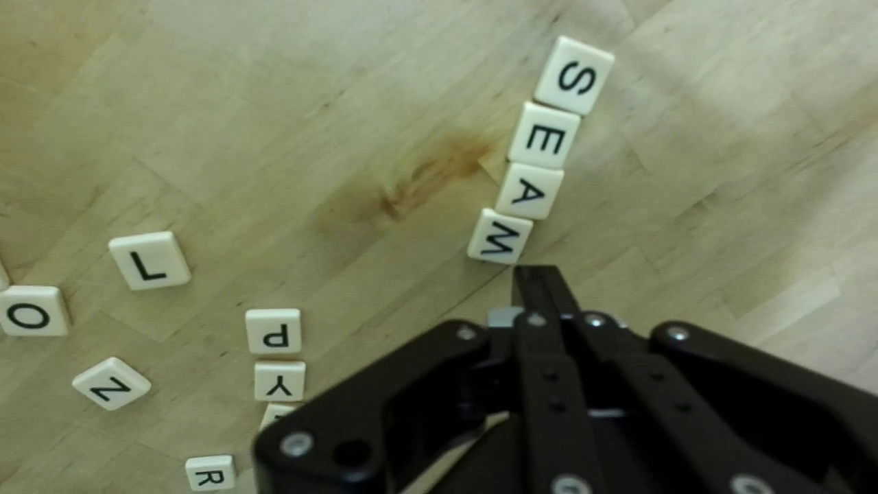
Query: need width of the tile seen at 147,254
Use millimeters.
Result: The tile seen at 147,254: about 20mm.
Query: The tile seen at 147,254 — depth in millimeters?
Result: 160mm, roughly.
